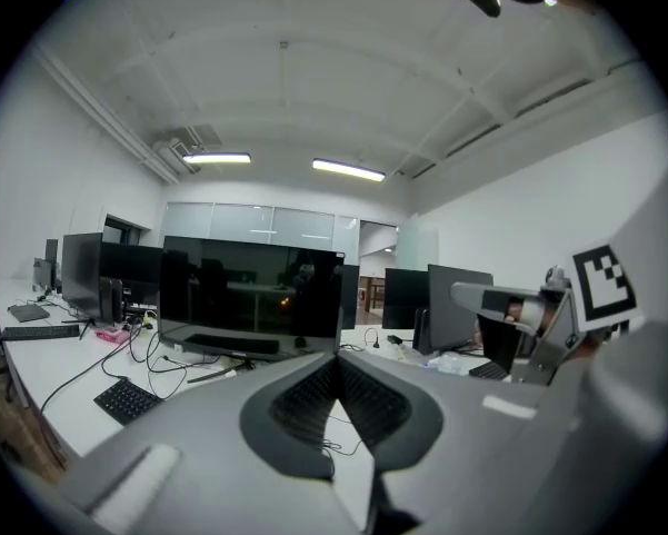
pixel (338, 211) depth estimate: 3.11 metres
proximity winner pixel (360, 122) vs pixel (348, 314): Pixel (348, 314)
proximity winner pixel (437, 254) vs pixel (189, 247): Pixel (189, 247)
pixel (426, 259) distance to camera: 2.69 metres
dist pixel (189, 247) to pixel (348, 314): 0.78 metres
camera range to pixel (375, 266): 3.57 metres
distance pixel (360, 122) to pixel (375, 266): 2.70 metres
